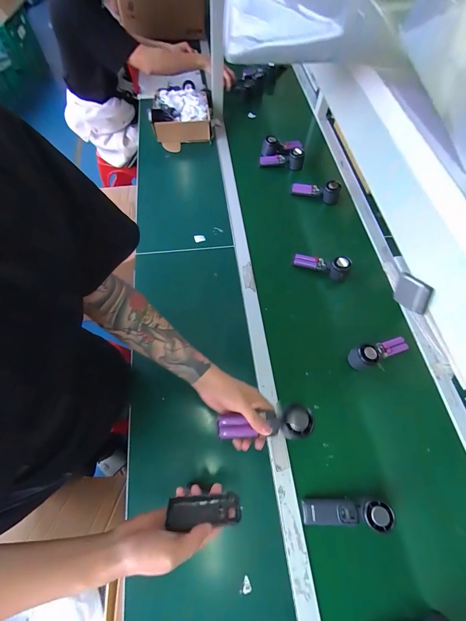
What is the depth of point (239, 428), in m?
0.444
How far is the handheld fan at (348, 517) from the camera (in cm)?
52.1
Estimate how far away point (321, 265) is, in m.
0.762
